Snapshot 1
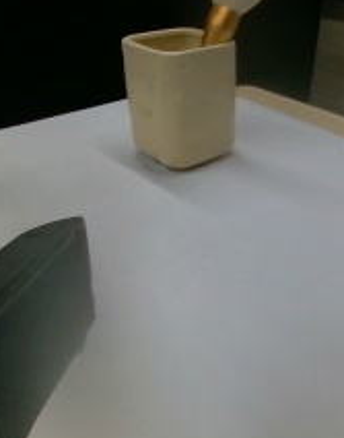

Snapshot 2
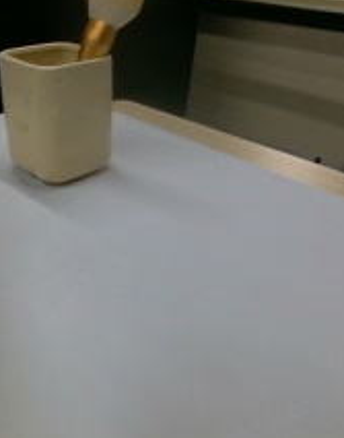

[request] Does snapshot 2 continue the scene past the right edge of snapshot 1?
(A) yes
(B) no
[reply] A
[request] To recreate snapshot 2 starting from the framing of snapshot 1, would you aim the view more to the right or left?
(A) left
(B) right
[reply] B
